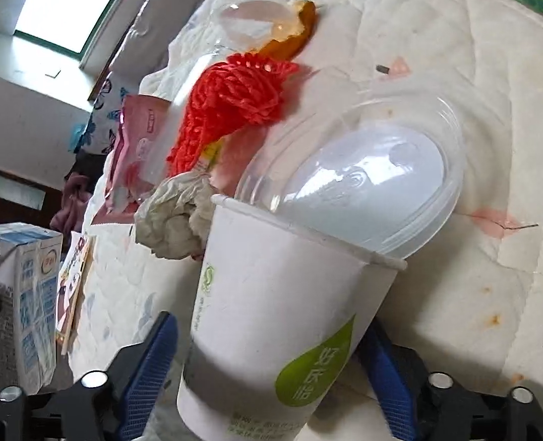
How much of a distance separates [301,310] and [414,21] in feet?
0.552

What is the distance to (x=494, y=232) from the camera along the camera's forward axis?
8.9cm

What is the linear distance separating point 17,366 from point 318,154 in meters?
0.208

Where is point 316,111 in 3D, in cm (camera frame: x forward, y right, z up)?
(17.7, 2.7, 6.6)

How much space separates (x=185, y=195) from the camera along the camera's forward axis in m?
0.169

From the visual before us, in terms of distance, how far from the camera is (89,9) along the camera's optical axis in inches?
65.89

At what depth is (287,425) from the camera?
90mm

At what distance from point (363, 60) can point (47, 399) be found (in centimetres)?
21.2

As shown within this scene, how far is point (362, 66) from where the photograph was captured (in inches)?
6.27

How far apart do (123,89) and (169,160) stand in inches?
62.37

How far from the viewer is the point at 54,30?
1.669 metres

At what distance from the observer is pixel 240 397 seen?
85mm

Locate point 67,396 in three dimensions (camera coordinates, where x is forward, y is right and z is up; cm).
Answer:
(6.0, -5.5, -4.7)

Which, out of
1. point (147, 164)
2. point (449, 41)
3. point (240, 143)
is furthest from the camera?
point (147, 164)

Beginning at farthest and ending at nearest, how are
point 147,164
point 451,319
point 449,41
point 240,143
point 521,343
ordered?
point 147,164 → point 240,143 → point 449,41 → point 451,319 → point 521,343

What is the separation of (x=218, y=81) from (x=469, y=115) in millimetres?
143

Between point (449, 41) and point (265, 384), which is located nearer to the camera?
point (265, 384)

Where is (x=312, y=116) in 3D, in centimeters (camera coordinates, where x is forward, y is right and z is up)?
(17.8, 2.5, 6.3)

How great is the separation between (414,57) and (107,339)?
0.434 metres

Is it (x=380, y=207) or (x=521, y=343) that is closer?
(x=521, y=343)

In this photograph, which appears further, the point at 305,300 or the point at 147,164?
the point at 147,164

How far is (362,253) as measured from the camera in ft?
0.248

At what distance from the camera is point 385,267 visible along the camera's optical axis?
8.0 centimetres
